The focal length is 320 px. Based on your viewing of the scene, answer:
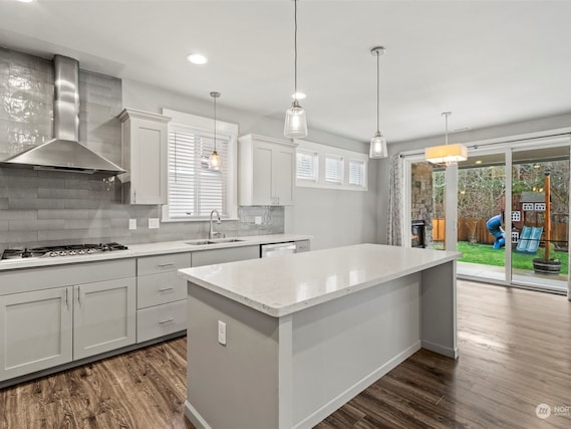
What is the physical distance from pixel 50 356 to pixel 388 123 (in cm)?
506

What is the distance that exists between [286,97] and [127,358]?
3.29 meters

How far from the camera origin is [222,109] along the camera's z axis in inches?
167

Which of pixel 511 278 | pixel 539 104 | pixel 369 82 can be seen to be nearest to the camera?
pixel 369 82

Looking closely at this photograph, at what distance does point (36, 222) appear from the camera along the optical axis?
287 centimetres

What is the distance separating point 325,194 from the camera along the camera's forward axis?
5.82m

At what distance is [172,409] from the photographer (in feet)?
6.71

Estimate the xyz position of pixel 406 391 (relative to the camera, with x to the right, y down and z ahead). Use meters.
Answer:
(0.86, 1.25, 2.22)

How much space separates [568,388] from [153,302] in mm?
3367

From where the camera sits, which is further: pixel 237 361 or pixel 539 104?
pixel 539 104

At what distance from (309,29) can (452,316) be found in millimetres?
2650

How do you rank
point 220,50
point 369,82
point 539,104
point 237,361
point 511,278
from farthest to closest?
point 511,278
point 539,104
point 369,82
point 220,50
point 237,361

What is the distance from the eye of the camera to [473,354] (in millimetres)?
2766

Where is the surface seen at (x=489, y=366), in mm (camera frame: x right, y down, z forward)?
(1655, 1230, 2548)

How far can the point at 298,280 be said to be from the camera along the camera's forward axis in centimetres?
177

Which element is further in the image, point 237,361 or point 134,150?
point 134,150

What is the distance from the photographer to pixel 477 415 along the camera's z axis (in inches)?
76.9

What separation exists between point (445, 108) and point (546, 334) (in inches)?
116

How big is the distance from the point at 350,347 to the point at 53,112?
3270mm

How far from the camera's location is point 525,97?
12.8ft

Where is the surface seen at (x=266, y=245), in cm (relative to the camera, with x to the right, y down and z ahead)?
(-23, 38, 389)

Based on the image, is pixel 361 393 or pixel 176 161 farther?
pixel 176 161

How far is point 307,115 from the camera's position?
15.5 ft
